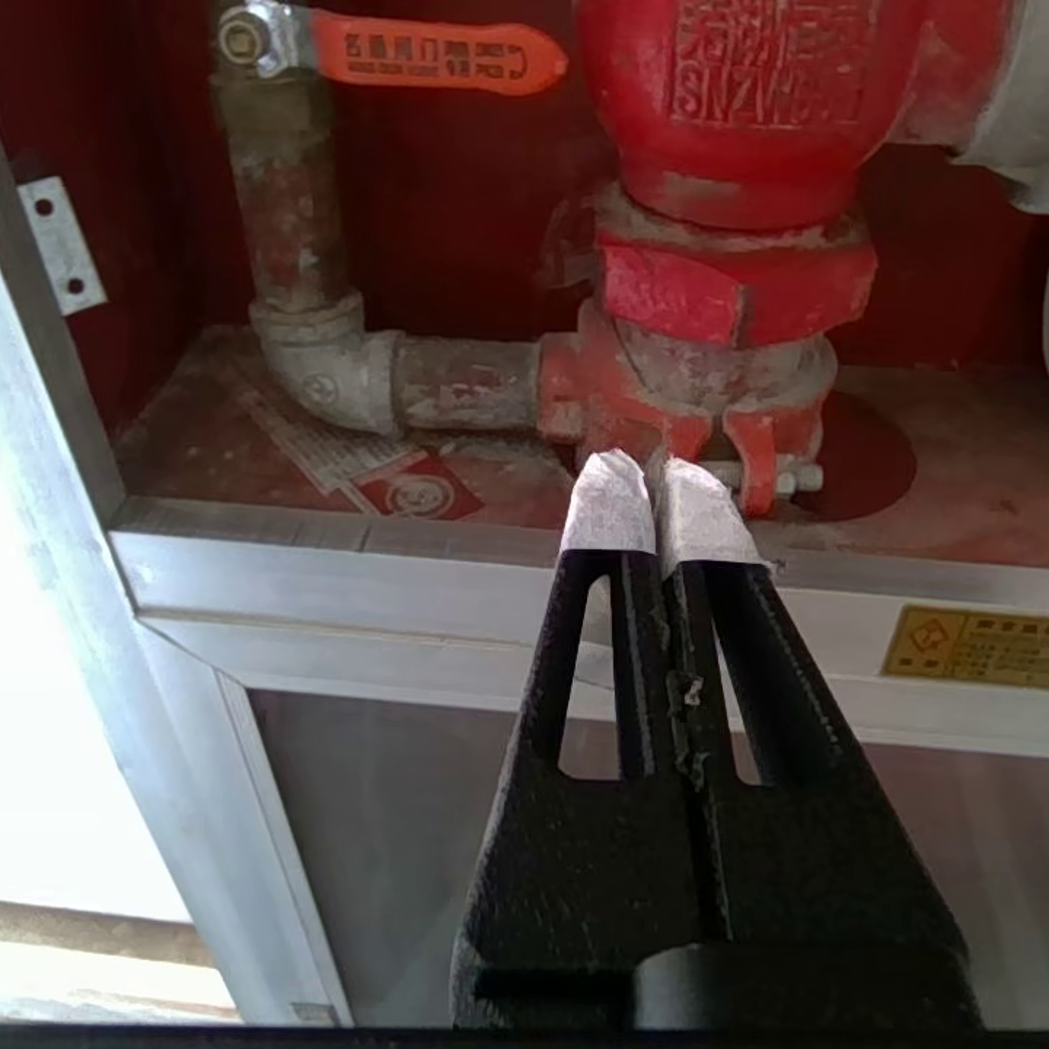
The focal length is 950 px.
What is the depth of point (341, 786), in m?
0.418
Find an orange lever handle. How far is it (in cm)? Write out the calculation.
Location: (382, 53)
Edges: (316, 46), (567, 63)
Apparent span = sqrt((567 - 316)^2 + (63 - 46)^2) = 252 px
Real span: about 7.2 cm
Distance = focal length * real span / apparent span = 950 * 7.2 / 252 = 27.1 cm
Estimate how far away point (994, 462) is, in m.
0.374
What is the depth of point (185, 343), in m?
0.440
